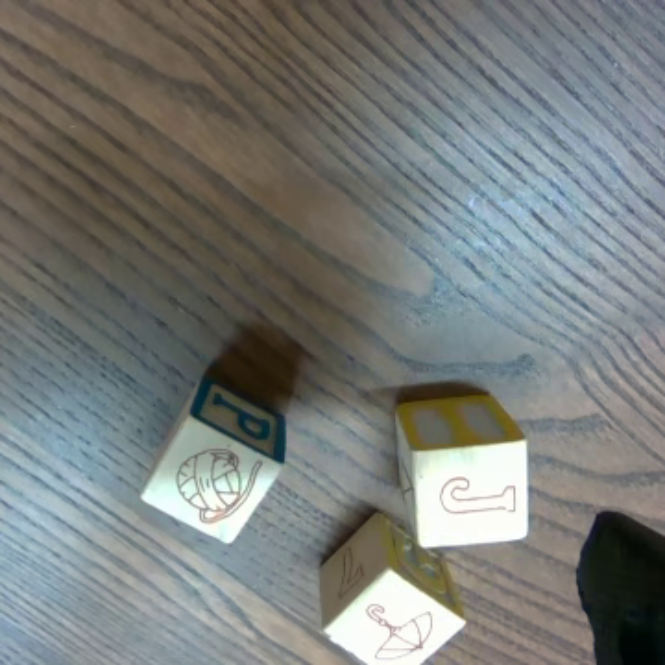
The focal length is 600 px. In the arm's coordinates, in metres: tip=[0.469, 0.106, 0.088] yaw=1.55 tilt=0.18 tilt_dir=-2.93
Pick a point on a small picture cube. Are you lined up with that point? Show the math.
Small picture cube: at (222, 459)
Spot straight below the gripper: (269, 359)
Gap right in the image: about -0.012 m
Gap up in the image: about -0.018 m
Image right, in the arm's axes = (cos(yaw), sin(yaw)) = (cos(1.55), sin(1.55)) = (0.021, 1.000)
Image up, in the arm's axes = (-sin(yaw), cos(yaw)) = (-1.000, 0.021)
Move = gap right * image right + gap up * image up = -0.012 * (0.021, 1.000) + (-0.018) * (-1.000, 0.021) = (0.018, -0.012) m
New position = tip + move = (0.469, 0.106) + (0.018, -0.012) = (0.487, 0.094) m
Length of the move = sqrt(0.018^2 + (-0.012)^2) = 0.022 m
Lined up (within 0.02 m)? 0.022 >= 0.02, so no
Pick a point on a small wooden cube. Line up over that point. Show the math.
Small wooden cube: at (460, 436)
Spot straight below the gripper: (269, 359)
Gap right in the image: about 0.052 m
Gap up in the image: about -0.012 m
Image right, in the arm's axes = (cos(yaw), sin(yaw)) = (cos(1.55), sin(1.55)) = (0.021, 1.000)
Image up, in the arm's axes = (-sin(yaw), cos(yaw)) = (-1.000, 0.021)
Move = gap right * image right + gap up * image up = 0.052 * (0.021, 1.000) + (-0.012) * (-1.000, 0.021) = (0.013, 0.052) m
New position = tip + move = (0.469, 0.106) + (0.013, 0.052) = (0.482, 0.158) m
Length of the move = sqrt(0.013^2 + 0.052^2) = 0.054 m
Lined up before moving (within 0.02 m)? 0.054 >= 0.02, so no
